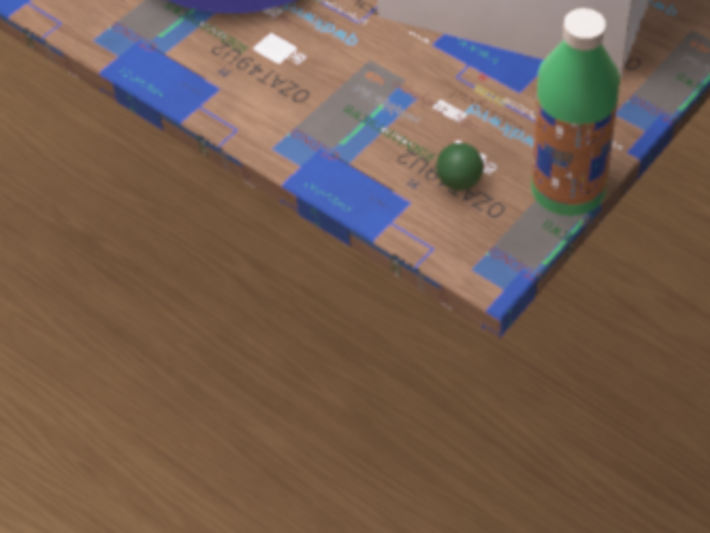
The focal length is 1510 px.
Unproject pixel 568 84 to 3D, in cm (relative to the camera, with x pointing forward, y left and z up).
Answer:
(111.5, -15.8, 13.6)

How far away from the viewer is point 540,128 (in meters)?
1.168

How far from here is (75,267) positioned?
2.392m

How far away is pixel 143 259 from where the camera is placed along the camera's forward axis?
94.31 inches

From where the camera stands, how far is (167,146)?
2.531 metres

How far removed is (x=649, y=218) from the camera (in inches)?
94.25

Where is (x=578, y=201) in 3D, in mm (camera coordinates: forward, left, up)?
(1212, -181, 52)

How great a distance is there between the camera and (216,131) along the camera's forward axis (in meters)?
1.299

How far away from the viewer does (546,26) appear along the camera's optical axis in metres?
1.299

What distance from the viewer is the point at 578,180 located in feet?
3.903

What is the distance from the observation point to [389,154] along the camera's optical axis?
127.5 centimetres
